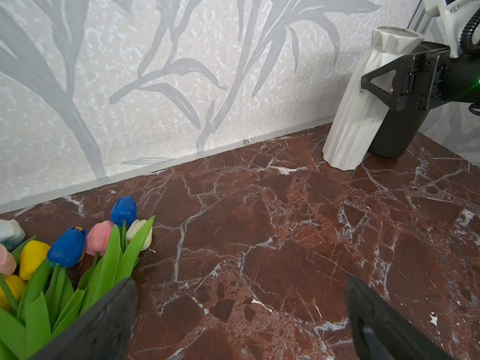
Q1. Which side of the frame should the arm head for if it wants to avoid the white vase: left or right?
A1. Left

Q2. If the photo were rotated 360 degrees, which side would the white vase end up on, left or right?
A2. Right

